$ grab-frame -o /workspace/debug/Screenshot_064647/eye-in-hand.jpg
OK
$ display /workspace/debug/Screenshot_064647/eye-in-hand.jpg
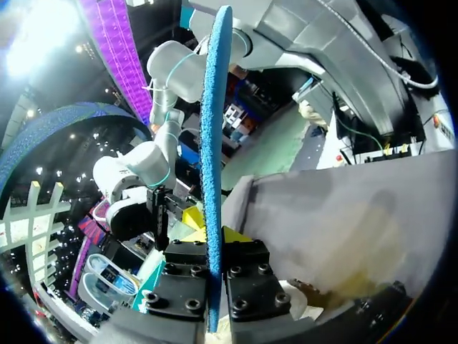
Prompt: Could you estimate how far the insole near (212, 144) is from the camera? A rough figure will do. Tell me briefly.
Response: 6 centimeters, roughly.

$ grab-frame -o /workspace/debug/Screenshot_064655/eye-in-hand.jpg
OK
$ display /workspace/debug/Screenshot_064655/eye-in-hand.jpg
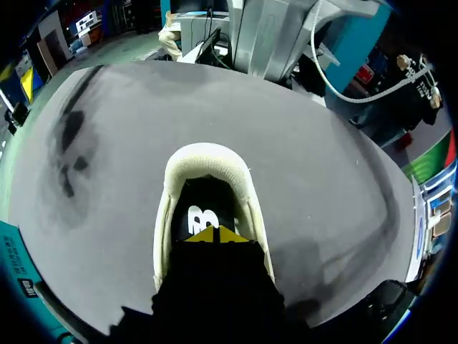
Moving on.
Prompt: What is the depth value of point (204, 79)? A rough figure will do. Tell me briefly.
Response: 26 centimeters or so.

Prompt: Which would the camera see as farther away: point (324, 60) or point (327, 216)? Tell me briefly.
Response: Probably point (324, 60).

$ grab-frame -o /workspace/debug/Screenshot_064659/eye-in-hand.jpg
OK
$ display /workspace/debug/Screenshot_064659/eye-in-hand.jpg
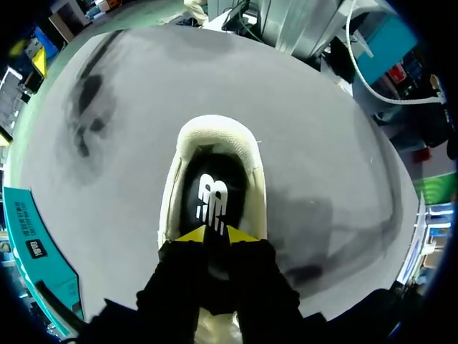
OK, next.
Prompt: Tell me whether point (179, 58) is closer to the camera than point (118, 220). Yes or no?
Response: No

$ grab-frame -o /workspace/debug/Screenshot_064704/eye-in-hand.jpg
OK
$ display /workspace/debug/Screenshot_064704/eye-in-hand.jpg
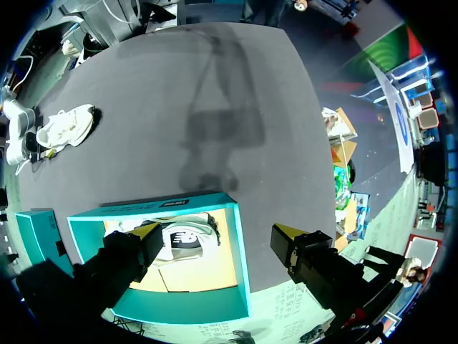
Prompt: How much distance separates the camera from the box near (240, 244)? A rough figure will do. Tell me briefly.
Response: Depth: 23 centimeters.

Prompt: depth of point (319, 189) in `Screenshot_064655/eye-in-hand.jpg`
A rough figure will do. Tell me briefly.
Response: 20 centimeters from the camera.

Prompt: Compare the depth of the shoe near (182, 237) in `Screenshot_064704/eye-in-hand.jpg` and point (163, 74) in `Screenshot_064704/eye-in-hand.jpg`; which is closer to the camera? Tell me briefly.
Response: Should be the shoe near (182, 237) in `Screenshot_064704/eye-in-hand.jpg`.

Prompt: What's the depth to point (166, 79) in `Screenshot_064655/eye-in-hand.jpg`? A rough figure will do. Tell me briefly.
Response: Estimated at 26 centimeters.

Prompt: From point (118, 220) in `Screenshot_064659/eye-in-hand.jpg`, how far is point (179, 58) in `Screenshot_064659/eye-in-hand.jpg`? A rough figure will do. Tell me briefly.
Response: Approximately 29 centimeters.

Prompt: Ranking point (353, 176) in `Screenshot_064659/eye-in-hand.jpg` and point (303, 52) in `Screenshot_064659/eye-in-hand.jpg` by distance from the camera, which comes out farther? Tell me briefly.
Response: Point (303, 52) in `Screenshot_064659/eye-in-hand.jpg` is the more distant one.

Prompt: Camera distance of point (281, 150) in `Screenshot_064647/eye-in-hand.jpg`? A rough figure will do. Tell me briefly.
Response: Roughly 261 centimeters from the viewpoint.

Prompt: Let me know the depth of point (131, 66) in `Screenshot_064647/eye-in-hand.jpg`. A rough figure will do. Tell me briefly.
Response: Roughly 277 centimeters from the viewpoint.

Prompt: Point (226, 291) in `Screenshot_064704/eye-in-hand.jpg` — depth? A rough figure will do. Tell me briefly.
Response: 33 centimeters.

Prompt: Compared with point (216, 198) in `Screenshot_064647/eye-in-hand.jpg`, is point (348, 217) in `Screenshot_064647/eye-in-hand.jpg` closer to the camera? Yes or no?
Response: No

